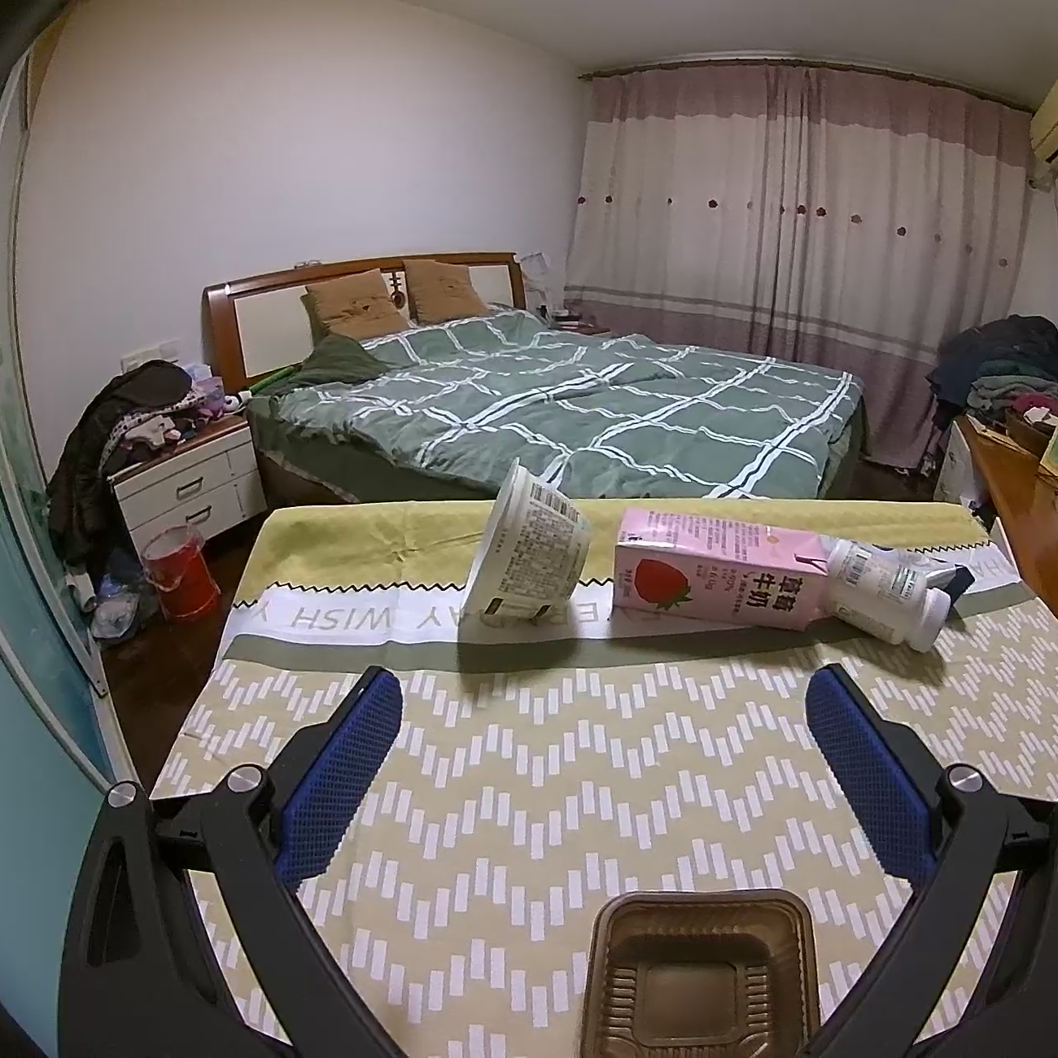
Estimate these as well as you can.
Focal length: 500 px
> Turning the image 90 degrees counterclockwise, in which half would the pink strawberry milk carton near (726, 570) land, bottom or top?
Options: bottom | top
top
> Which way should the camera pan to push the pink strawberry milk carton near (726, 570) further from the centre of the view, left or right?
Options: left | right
left
